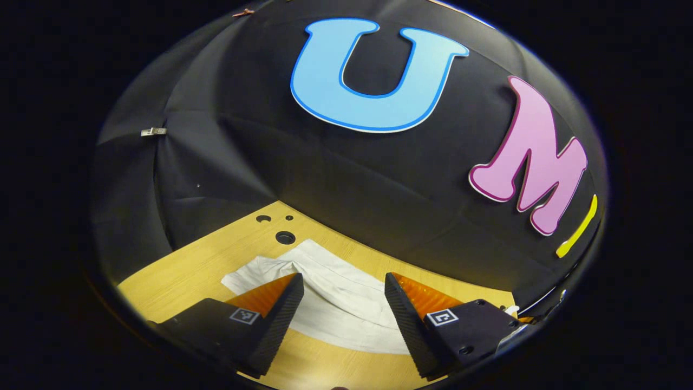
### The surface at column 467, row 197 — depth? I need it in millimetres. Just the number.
274

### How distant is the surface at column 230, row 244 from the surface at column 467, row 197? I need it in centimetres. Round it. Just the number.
53

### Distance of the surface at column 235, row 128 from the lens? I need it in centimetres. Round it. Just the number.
40

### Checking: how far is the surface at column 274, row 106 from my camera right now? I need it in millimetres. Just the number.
321

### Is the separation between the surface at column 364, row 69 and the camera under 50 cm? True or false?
true

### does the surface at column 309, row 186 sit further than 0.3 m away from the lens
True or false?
true

